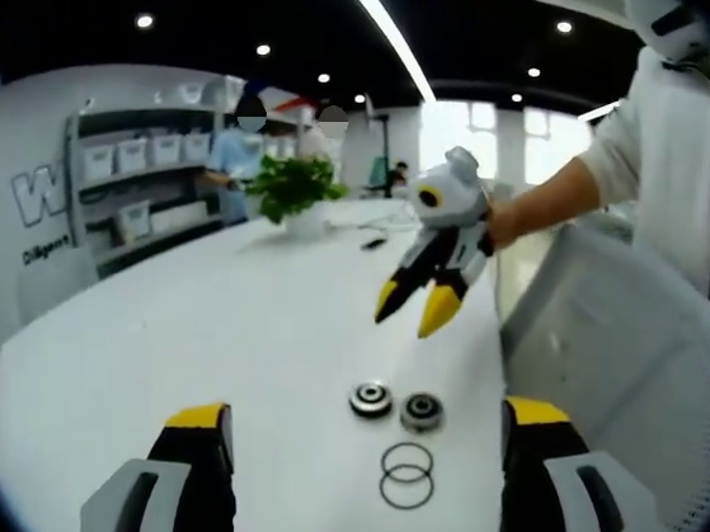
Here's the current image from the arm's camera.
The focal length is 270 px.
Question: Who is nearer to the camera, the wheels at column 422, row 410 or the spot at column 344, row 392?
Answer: the wheels at column 422, row 410

